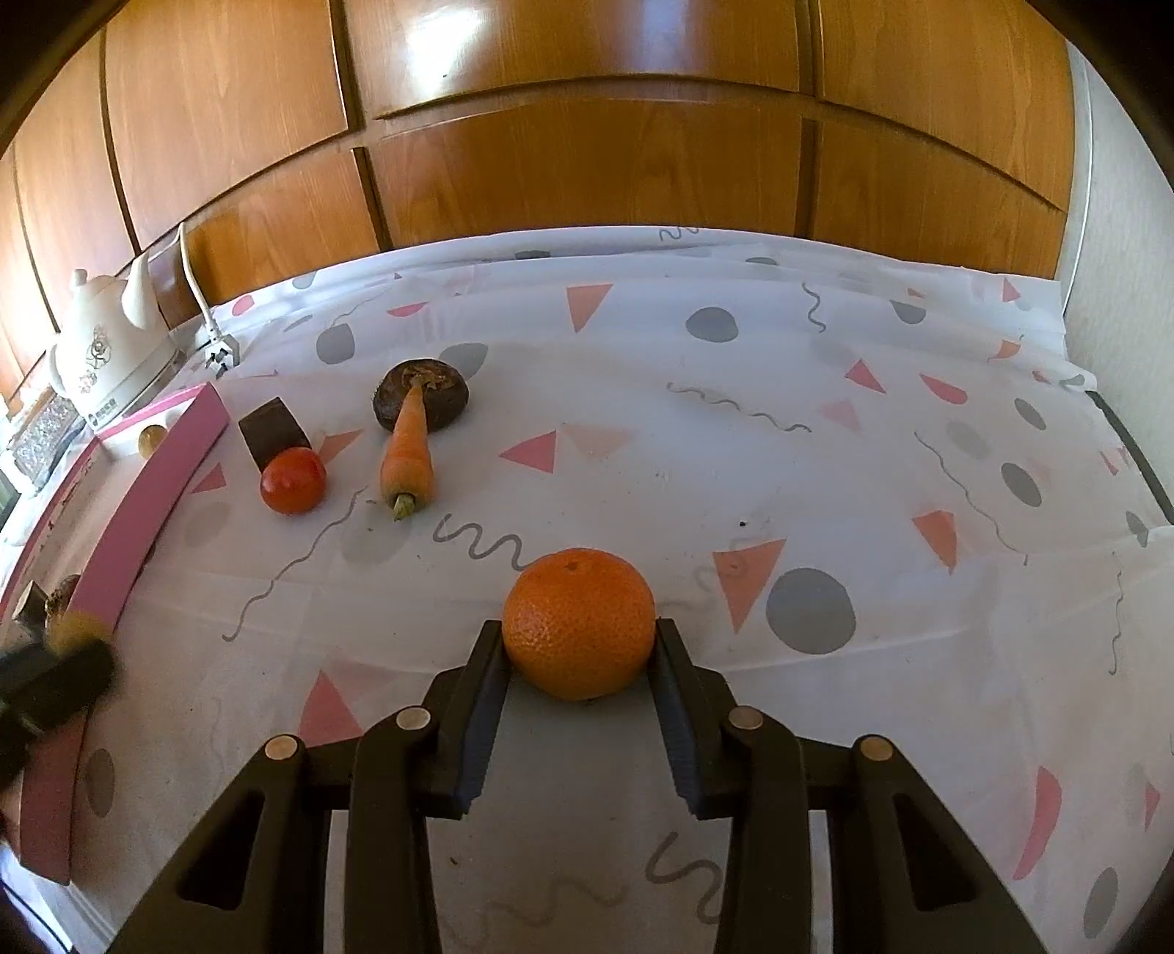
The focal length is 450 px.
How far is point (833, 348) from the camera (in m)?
0.219
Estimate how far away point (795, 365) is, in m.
0.210
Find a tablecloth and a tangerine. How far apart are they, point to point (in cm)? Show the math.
Tablecloth: pixel (808, 441), depth ≈ 17.4 cm
Tangerine: pixel (578, 624), depth ≈ 9.9 cm
Difference across the image ≈ 11.3 cm
Depth difference = 17.4 - 9.9 = 7.5 cm
Distance = √(difference across the image² + depth difference²) = √(11.3² + 7.5²) = 13.6 cm
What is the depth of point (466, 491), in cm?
17.1
